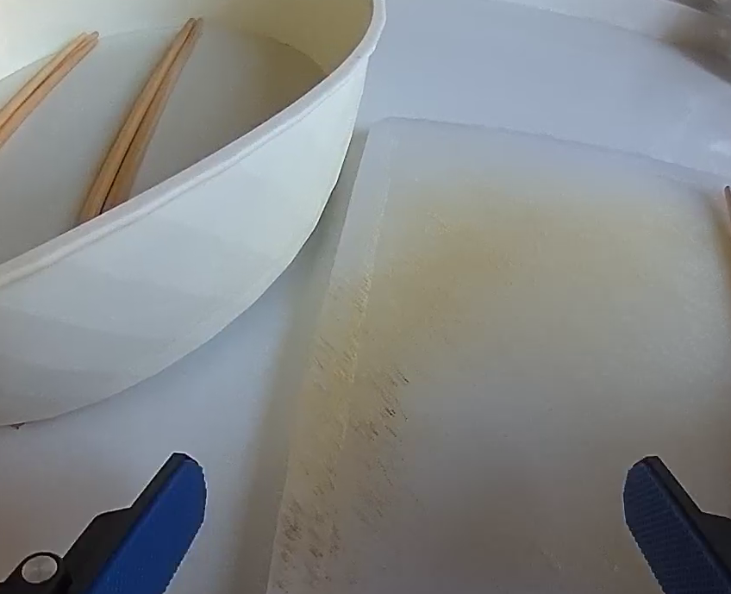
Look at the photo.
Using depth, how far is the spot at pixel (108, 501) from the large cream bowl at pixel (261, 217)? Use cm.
About 9.2 cm.
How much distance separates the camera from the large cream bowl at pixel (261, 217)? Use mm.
About 134 mm.
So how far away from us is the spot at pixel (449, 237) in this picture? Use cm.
About 19.0 cm.
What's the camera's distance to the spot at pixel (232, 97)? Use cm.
About 22.9 cm.
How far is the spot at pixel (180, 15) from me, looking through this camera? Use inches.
About 11.1 in.
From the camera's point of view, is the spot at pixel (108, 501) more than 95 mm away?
Yes.
